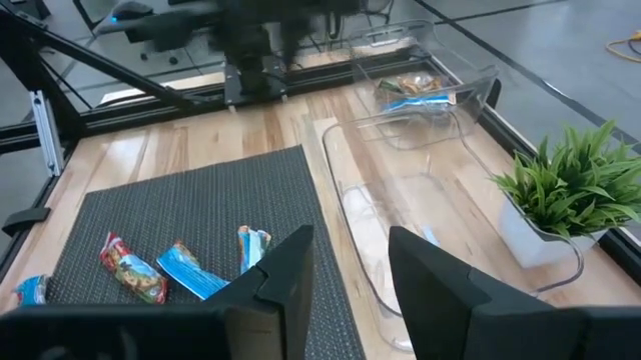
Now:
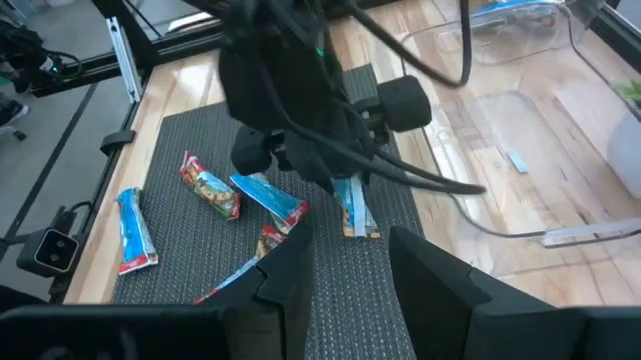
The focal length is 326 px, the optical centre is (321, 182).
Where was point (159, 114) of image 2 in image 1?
[81, 190]
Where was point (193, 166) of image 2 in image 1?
[116, 249]
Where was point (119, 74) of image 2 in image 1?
[37, 145]
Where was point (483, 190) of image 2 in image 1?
hidden
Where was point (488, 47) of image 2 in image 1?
[401, 136]
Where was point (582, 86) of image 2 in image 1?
[476, 170]
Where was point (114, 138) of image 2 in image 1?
[23, 216]
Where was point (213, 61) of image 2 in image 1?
[147, 136]
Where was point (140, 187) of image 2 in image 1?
[49, 274]
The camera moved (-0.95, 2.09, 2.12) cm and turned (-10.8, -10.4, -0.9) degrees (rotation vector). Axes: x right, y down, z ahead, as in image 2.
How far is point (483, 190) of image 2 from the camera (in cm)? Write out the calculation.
Same point in image 1: hidden, so can't triangulate
Depth ≈ 34.3 cm
